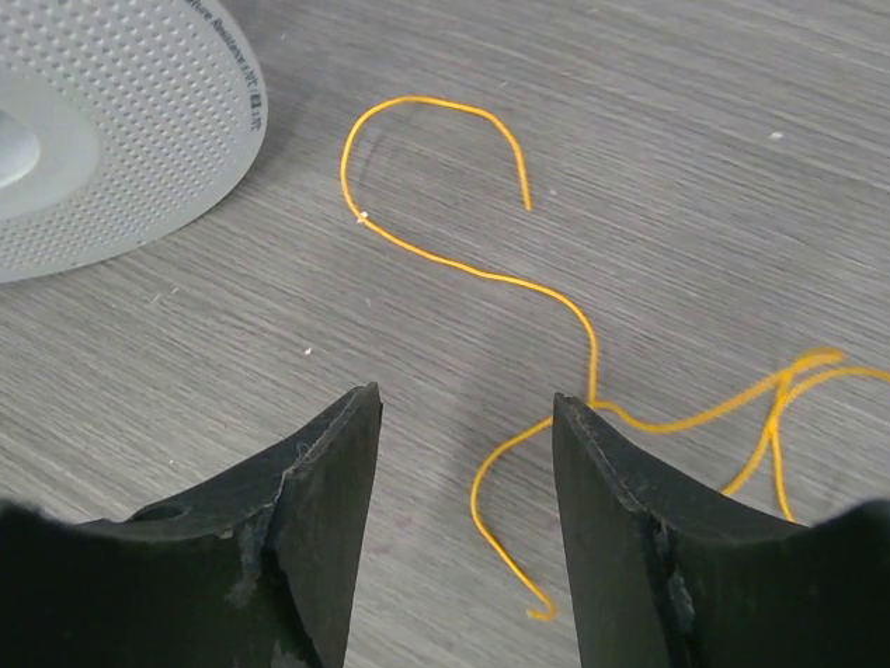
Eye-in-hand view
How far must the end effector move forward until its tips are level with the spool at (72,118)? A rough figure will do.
8 cm
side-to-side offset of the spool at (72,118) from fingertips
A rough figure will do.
12 cm to the left
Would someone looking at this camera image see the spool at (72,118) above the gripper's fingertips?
yes
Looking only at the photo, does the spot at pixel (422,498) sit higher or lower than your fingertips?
lower
